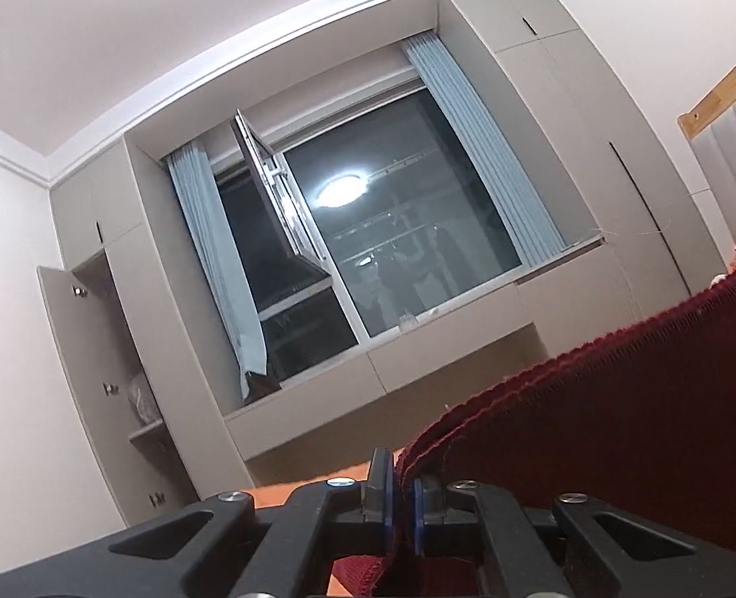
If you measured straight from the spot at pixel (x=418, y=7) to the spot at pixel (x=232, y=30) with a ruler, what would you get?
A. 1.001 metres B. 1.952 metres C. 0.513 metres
A
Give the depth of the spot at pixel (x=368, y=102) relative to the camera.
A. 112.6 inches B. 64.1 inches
A
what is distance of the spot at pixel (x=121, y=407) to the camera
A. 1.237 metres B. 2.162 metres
B
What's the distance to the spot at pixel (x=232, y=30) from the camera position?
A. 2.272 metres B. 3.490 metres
A
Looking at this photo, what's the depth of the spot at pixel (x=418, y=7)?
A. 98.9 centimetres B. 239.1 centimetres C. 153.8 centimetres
B
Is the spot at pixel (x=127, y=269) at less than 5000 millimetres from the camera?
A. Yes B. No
A
